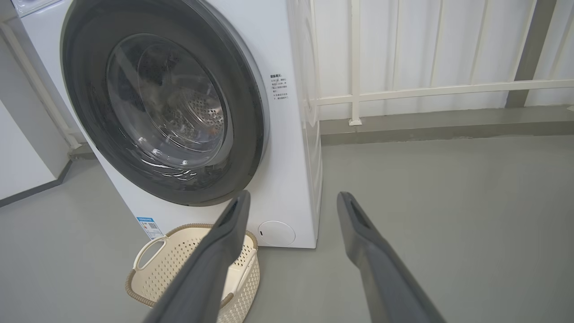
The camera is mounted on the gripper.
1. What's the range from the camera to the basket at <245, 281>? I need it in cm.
45.4 cm.
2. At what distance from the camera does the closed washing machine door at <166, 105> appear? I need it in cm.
50.9 cm.
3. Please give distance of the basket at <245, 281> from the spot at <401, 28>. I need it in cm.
122.4 cm.
